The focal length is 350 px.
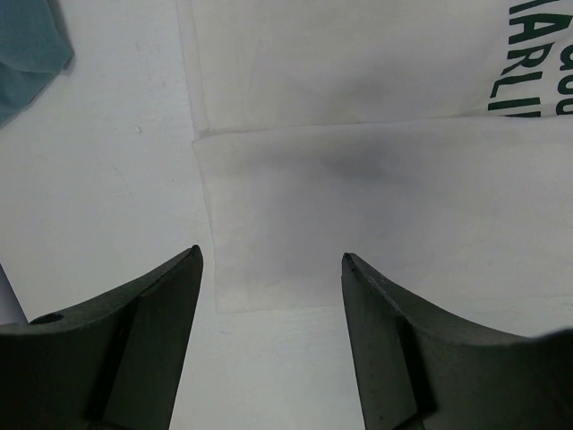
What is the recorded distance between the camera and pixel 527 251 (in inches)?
9.18

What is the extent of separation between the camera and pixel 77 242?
0.275 metres

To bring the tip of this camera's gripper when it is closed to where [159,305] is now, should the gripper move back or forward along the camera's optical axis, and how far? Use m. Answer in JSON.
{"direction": "back", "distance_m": 0.049}

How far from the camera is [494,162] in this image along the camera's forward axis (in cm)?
21.8

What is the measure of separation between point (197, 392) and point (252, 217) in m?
0.175

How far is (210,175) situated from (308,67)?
0.314 feet

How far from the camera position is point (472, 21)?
197 mm

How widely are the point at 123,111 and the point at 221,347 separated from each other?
0.644 ft

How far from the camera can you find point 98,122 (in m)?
0.242

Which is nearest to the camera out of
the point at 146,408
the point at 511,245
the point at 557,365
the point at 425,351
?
the point at 557,365

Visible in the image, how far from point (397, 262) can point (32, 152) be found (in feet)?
0.911

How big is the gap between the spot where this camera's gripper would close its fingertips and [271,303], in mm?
131

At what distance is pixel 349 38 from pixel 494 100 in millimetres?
95

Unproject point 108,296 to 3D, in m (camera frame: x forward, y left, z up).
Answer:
(0.093, 0.047, -0.021)

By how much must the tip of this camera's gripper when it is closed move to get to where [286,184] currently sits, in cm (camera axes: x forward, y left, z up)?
(9.1, -0.7, 4.0)

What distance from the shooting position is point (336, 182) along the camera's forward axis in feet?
0.771

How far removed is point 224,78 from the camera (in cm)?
22.3

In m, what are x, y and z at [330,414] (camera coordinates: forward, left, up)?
(0.300, -0.039, -0.170)

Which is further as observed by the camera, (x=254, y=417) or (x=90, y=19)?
(x=254, y=417)

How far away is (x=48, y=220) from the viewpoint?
27.2 centimetres

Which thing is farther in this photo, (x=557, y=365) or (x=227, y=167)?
(x=227, y=167)

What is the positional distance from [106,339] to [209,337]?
23.0 centimetres

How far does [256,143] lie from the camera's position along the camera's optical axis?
0.767ft

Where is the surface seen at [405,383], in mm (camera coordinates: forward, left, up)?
(71, -24, -34)

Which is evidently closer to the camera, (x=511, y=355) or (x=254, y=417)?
(x=511, y=355)

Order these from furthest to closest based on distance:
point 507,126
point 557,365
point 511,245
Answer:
point 511,245 → point 507,126 → point 557,365

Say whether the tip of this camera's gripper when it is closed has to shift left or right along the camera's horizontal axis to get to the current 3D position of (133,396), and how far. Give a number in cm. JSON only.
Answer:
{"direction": "left", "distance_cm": 3.1}
